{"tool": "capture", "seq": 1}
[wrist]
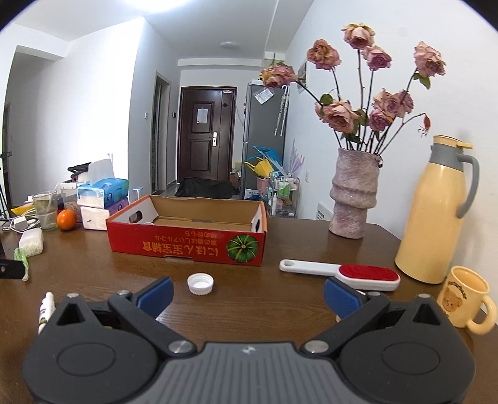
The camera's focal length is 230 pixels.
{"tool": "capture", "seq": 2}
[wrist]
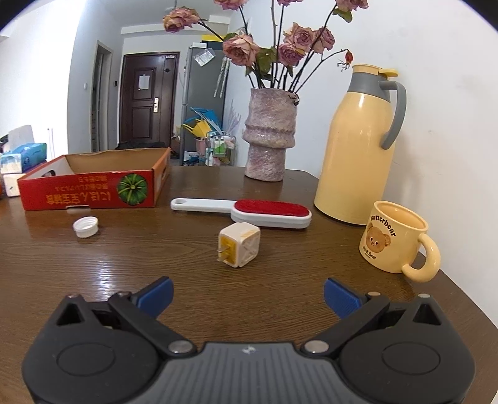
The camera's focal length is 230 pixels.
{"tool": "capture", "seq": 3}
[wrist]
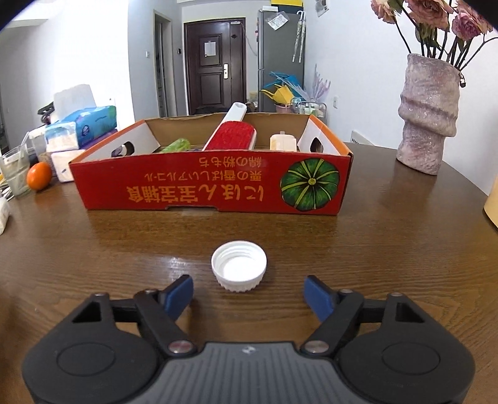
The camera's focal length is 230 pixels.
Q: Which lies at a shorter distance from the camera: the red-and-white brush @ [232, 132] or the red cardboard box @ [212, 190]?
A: red cardboard box
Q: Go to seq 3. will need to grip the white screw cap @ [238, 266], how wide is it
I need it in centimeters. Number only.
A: 4.1
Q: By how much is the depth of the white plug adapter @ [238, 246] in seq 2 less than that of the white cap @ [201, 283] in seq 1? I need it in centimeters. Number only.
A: 9.0
